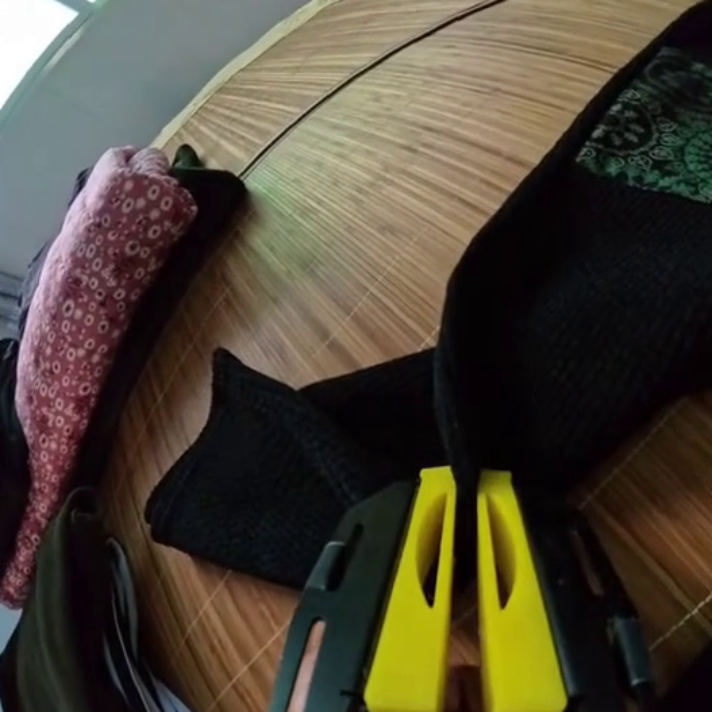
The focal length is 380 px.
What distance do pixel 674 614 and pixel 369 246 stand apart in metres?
0.263

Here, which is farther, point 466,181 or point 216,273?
point 216,273

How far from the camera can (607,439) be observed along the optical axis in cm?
12.8

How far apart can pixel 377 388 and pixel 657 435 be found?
135mm

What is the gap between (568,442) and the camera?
13.5cm

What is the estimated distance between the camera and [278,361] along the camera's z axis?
26.4 cm

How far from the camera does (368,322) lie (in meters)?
0.231

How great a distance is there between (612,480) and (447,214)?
0.180m

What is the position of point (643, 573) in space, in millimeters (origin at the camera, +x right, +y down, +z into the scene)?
(110, 79, 101)

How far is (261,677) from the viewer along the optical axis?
0.607ft

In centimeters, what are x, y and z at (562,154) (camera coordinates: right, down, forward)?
(10.5, -12.4, 18.9)

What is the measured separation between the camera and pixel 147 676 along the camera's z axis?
234 mm

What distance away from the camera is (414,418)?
0.184 m

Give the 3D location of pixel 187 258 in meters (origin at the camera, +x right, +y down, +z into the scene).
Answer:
(-0.172, -0.105, 0.384)

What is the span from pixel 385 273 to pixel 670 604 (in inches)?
9.02

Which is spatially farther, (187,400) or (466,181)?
(187,400)

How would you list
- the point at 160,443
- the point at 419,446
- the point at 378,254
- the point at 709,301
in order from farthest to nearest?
the point at 160,443 > the point at 378,254 > the point at 419,446 > the point at 709,301

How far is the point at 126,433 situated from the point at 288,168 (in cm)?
31.1

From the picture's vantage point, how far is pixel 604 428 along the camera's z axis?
5.06 inches

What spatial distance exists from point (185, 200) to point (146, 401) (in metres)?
0.194

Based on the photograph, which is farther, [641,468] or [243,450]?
[243,450]

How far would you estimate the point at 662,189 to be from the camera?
0.152 metres

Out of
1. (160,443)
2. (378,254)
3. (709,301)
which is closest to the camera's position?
(709,301)
